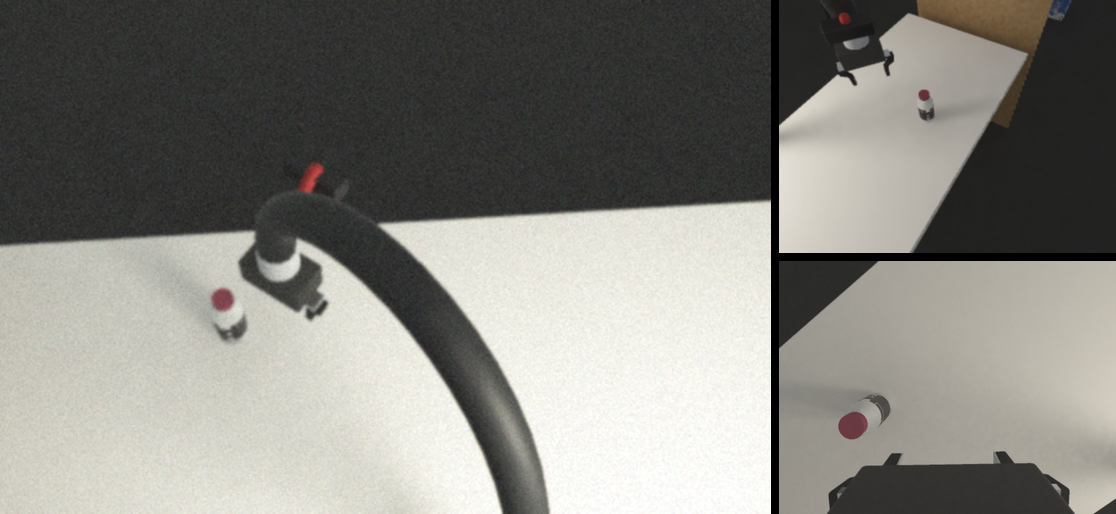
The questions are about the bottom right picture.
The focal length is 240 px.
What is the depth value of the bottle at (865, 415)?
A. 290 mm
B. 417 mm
A.
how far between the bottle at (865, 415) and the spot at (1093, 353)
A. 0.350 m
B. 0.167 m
A.
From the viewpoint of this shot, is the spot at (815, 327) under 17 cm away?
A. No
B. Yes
A.
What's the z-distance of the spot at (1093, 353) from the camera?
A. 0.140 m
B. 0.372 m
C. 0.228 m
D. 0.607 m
B.
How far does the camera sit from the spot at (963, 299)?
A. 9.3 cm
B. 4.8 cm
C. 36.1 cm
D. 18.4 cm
C.
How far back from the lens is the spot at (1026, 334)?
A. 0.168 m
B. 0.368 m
B.
